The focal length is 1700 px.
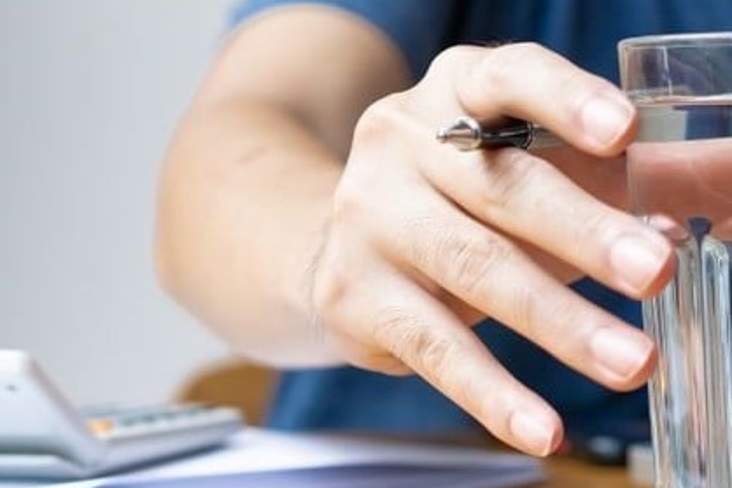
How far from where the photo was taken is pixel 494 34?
1343 mm

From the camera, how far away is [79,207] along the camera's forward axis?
182 cm

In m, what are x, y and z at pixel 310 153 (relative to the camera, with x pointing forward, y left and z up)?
(0.90, 0.03, 0.05)

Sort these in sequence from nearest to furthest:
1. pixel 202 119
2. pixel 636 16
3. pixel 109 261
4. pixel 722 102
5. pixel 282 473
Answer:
pixel 722 102 → pixel 282 473 → pixel 202 119 → pixel 636 16 → pixel 109 261

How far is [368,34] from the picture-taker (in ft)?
3.61

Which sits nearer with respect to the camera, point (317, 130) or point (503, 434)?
point (503, 434)

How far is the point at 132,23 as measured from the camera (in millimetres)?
1814

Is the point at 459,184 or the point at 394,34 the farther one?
the point at 394,34

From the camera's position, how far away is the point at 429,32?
118cm

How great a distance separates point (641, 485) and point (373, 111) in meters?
0.32

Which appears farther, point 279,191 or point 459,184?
point 279,191

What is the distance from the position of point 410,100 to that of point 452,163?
36mm

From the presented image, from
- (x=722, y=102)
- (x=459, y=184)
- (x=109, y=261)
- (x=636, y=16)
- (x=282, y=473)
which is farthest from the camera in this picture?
(x=109, y=261)

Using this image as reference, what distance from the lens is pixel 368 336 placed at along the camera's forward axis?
0.63 metres

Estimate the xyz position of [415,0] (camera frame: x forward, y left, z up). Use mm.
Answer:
(1156, -34, 166)

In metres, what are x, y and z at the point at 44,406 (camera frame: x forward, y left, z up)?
(0.65, 0.12, -0.06)

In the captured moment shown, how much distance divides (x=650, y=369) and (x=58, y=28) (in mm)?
1389

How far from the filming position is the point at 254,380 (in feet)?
4.62

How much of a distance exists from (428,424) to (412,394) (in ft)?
0.09

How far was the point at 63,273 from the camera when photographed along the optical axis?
71.6 inches

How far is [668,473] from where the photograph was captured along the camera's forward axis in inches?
21.6

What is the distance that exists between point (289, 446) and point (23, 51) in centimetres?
110

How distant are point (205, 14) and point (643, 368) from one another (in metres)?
1.37
